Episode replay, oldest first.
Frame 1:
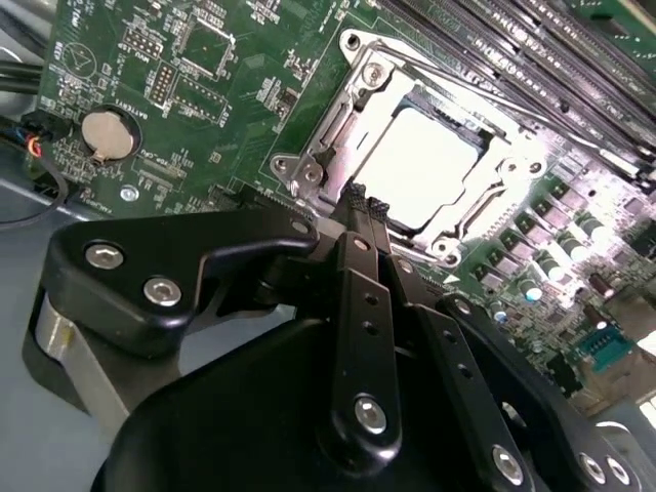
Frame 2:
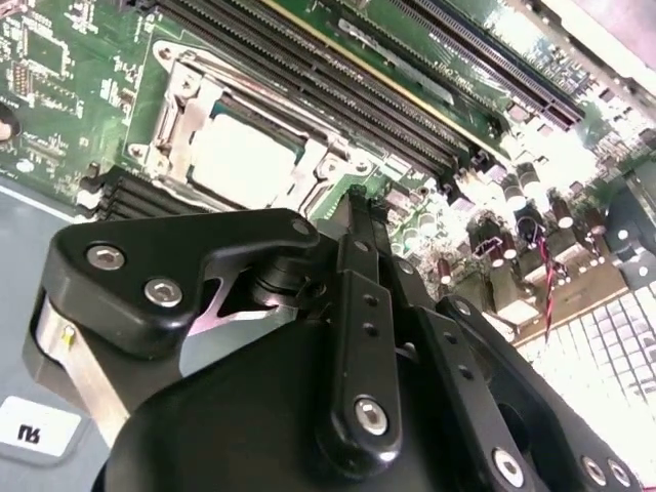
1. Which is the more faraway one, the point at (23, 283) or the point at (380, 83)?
the point at (23, 283)
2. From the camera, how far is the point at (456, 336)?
about 9.1 centimetres
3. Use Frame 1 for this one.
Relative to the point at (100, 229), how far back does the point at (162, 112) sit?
about 8.5 centimetres
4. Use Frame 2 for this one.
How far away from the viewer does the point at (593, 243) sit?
about 18.8 centimetres
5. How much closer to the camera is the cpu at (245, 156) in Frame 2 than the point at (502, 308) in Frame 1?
2.8 centimetres
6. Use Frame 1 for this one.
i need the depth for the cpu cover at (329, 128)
about 16.0 centimetres
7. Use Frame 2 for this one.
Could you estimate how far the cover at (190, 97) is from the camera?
about 16.8 centimetres
